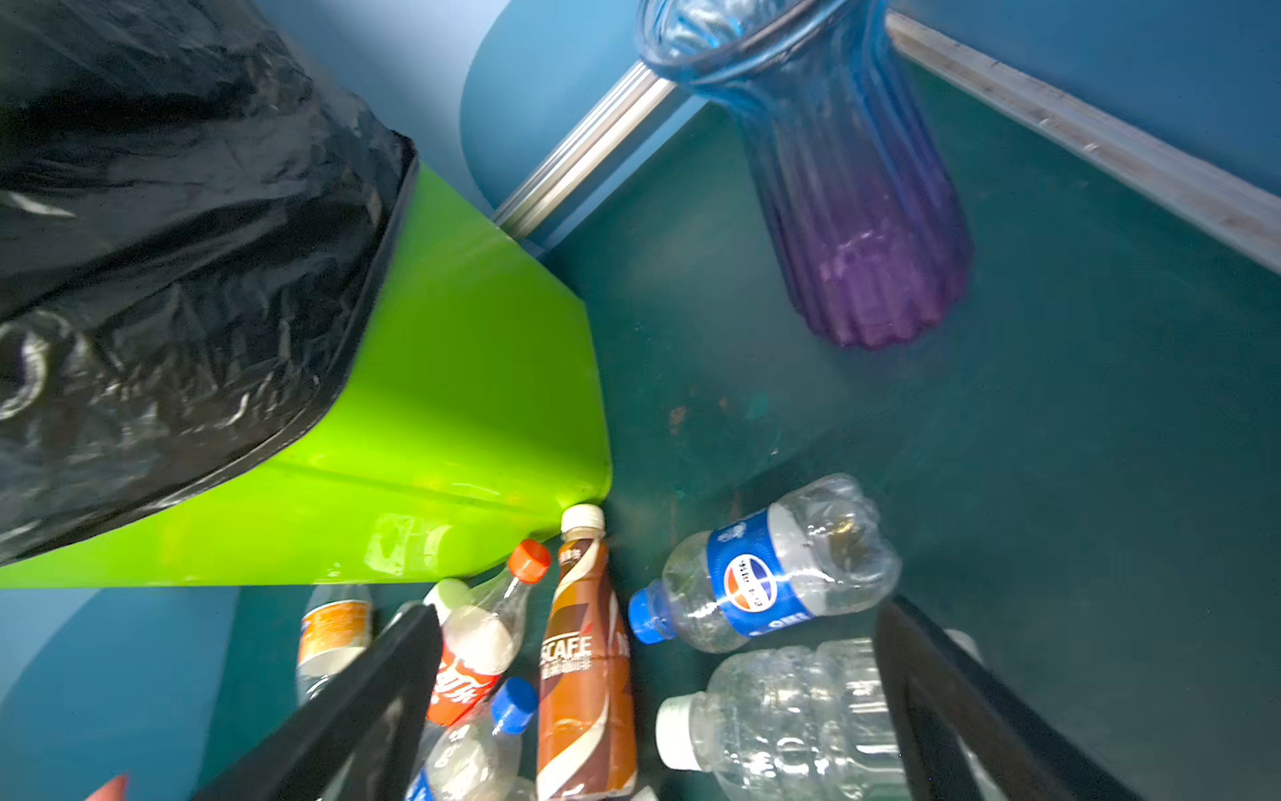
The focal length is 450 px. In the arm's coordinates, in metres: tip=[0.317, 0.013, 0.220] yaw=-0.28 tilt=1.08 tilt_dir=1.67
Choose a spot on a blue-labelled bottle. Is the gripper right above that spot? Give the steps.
Blue-labelled bottle: pixel (802, 560)
Spot straight below the gripper: (858, 625)
Gap right in the picture ≈ -0.008 m
Gap up in the picture ≈ 0.026 m
Picture right, in the arm's axes = (cos(yaw), sin(yaw)) = (cos(-0.28), sin(-0.28)) = (0.961, -0.276)
Picture up, in the arm's axes = (-sin(yaw), cos(yaw)) = (0.276, 0.961)
Move = gap right × picture right + gap up × picture up = -0.008 × (0.961, -0.276) + 0.026 × (0.276, 0.961) = (-0.001, 0.027) m
New position = tip + move = (0.317, 0.013) + (-0.001, 0.027) = (0.316, 0.040) m
Distance to move = √((-0.001)² + 0.027²) = 0.027 m
Lined up (within 0.02 m)? 0.027 ≥ 0.02, so no
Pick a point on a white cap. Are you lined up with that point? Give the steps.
White cap: pixel (673, 738)
Spot straight below the gripper: (858, 625)
Gap right in the picture ≈ -0.093 m
Gap up in the picture ≈ -0.049 m
Picture right, in the arm's axes = (cos(yaw), sin(yaw)) = (cos(-0.28), sin(-0.28)) = (0.961, -0.276)
Picture up, in the arm's axes = (-sin(yaw), cos(yaw)) = (0.276, 0.961)
Move = gap right × picture right + gap up × picture up = -0.093 × (0.961, -0.276) + (-0.049) × (0.276, 0.961) = (-0.103, -0.021) m
New position = tip + move = (0.317, 0.013) + (-0.103, -0.021) = (0.214, -0.008) m
Distance to move = √((-0.103)² + (-0.021)²) = 0.105 m
Lined up (within 0.02 m)? 0.105 ≥ 0.02, so no
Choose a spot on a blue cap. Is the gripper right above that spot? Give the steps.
Blue cap: pixel (514, 707)
Spot straight below the gripper: (858, 625)
Gap right in the picture ≈ -0.233 m
Gap up in the picture ≈ -0.047 m
Picture right, in the arm's axes = (cos(yaw), sin(yaw)) = (cos(-0.28), sin(-0.28)) = (0.961, -0.276)
Picture up, in the arm's axes = (-sin(yaw), cos(yaw)) = (0.276, 0.961)
Move = gap right × picture right + gap up × picture up = -0.233 × (0.961, -0.276) + (-0.047) × (0.276, 0.961) = (-0.237, 0.019) m
New position = tip + move = (0.317, 0.013) + (-0.237, 0.019) = (0.080, 0.032) m
Distance to move = √((-0.237)² + 0.019²) = 0.238 m
Lined up (within 0.02 m)? 0.238 ≥ 0.02, so no
